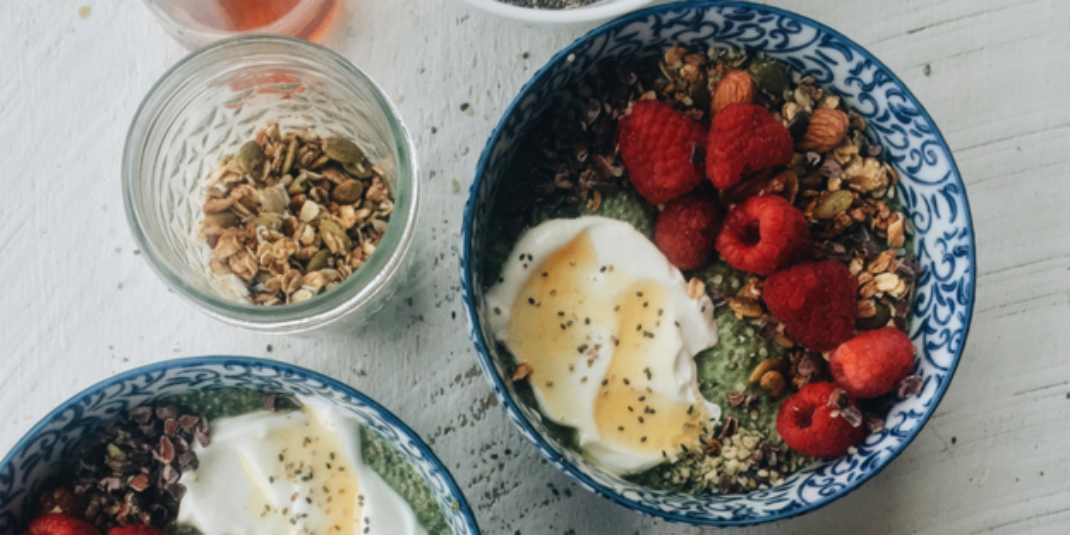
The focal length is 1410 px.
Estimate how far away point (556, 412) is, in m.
0.378
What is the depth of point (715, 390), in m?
0.379
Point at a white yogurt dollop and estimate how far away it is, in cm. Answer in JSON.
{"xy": [607, 338], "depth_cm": 37.8}
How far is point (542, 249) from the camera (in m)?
0.379
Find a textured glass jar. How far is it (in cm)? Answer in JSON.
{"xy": [232, 120], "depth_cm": 38.8}
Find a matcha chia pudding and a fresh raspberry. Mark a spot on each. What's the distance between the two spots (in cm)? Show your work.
Matcha chia pudding: pixel (703, 271), depth ≈ 38.3 cm
Fresh raspberry: pixel (661, 151), depth ≈ 36.8 cm
Difference in the image plane ≈ 3.4 cm
Depth difference = 38.3 − 36.8 = 1.5 cm
Distance = √(difference in the image plane² + depth difference²) = √(3.4² + 1.5²) = 3.7 cm
